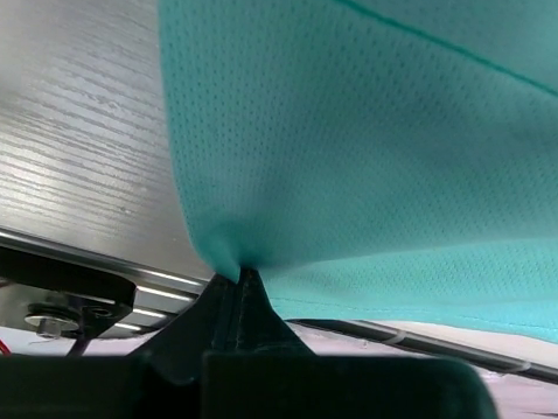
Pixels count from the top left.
Q1. Is the cloth near [392, 141] further away from the camera than the spot at [551, 23]?
A1. Yes.

Q2. Is the spot at [230, 211] further away from the camera than the spot at [361, 309]?
A2. No.

Q3. Is the spot at [140, 239] further away from the camera than the spot at [285, 175]?
A3. Yes.

Q4. Is the spot at [98, 407] further away from the camera than the spot at [486, 325]?
A4. No.

Q5. How far apart, point to point, are the cloth near [392, 141] and the spot at [361, 309] (mm)?
A5. 85

Q6. How far is the spot at [140, 239] to the spot at [285, 175] (mm)?
A6. 51

Q7. Using depth, how far is the spot at [486, 325] from the spot at [551, 23] (mm)?
A7. 134

